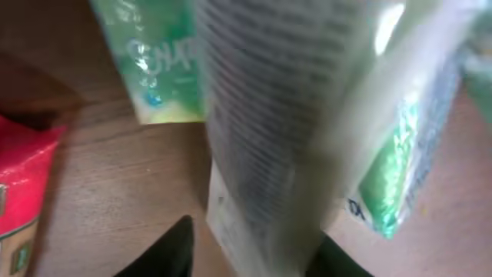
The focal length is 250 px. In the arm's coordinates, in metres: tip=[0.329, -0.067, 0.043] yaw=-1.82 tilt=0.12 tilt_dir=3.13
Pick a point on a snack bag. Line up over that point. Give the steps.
Snack bag: pixel (28, 145)
Going straight down, the gripper lands at: (241, 152)
Gap right in the picture: about -0.106 m
Gap up in the picture: about 0.013 m
Picture right, in the arm's axes = (cos(yaw), sin(yaw)) = (cos(-1.82), sin(-1.82)) = (-0.247, -0.969)
Picture up, in the arm's axes = (-sin(yaw), cos(yaw)) = (0.969, -0.247)
Move = gap right * picture right + gap up * picture up = -0.106 * (-0.247, -0.969) + 0.013 * (0.969, -0.247) = (0.039, 0.100) m
Target = tip + move = (0.329, -0.067) + (0.039, 0.100) = (0.368, 0.033) m
Distance to move = sqrt(0.039^2 + 0.100^2) = 0.107 m
Lined up before the move (within 0.02 m)? 0.107 >= 0.02, so no
